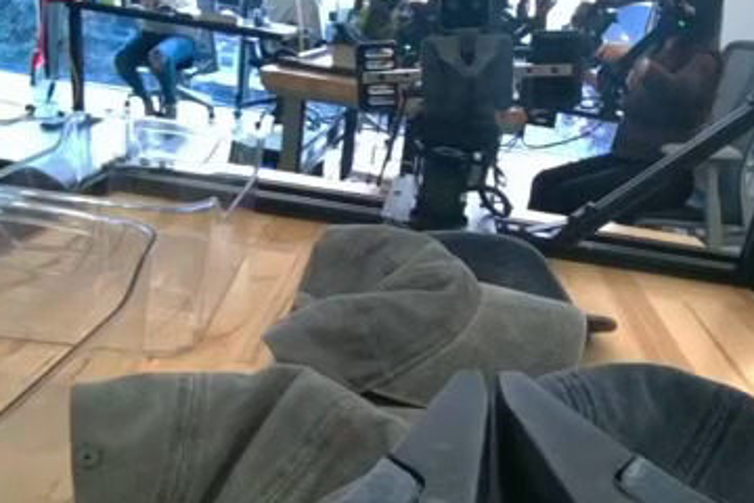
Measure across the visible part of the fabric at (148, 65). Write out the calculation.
Actual span ≈ 42.5 cm
Endpoints: (118, 54), (179, 76)
Apparent span = √((179 − 118)² + (76 − 54)²) = 65 px
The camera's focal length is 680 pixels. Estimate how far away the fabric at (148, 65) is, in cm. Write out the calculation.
Distance = focal length × actual span ÷ apparent span = 680 × 42.5 ÷ 65 = 444.6 cm
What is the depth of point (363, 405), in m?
0.315
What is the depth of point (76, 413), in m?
0.286
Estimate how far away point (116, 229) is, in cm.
41.4
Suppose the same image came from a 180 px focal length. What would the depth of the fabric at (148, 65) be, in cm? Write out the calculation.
Distance = focal length × actual span ÷ apparent span = 180 × 42.5 ÷ 65 = 117.7 cm
